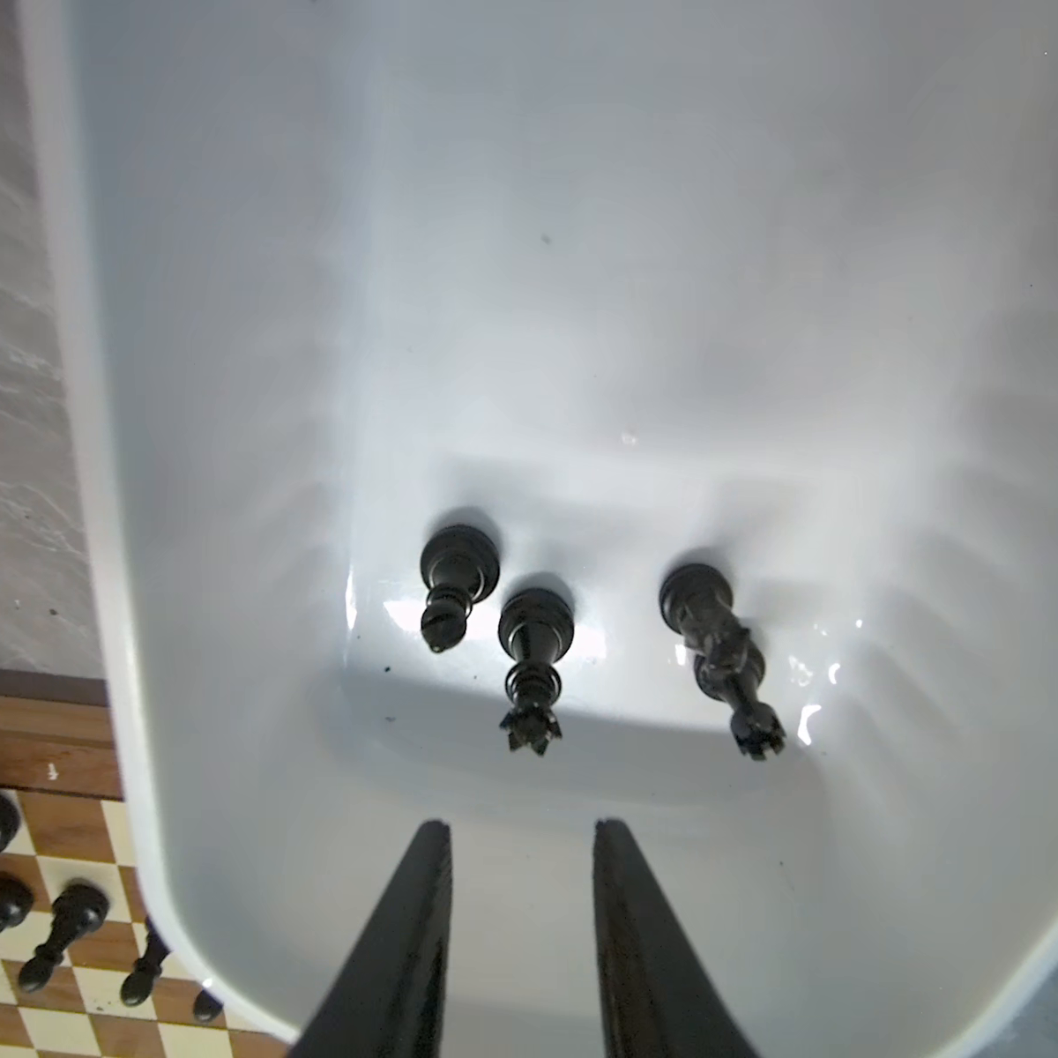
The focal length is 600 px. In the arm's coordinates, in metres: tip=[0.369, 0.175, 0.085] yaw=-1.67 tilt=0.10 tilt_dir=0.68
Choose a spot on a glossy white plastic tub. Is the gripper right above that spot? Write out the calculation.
Glossy white plastic tub: at (907, 302)
Spot straight below the gripper: (526, 707)
Offset right in the picture: about 0.078 m
Offset up in the picture: about 0.073 m
Picture right, in the arm's axes = (cos(yaw), sin(yaw)) = (cos(-1.67), sin(-1.67)) = (-0.099, -0.995)
Picture up, in the arm's axes = (-sin(yaw), cos(yaw)) = (0.995, -0.099)
Move = offset right * picture right + offset up * picture up = 0.078 * (-0.099, -0.995) + 0.073 * (0.995, -0.099) = (0.065, -0.085) m
Target = tip + move = (0.369, 0.175) + (0.065, -0.085) = (0.434, 0.090) m
Length of the move = sqrt(0.065^2 + (-0.085)^2) = 0.107 m
Lined up (within 0.02 m)? 0.107 >= 0.02, so no
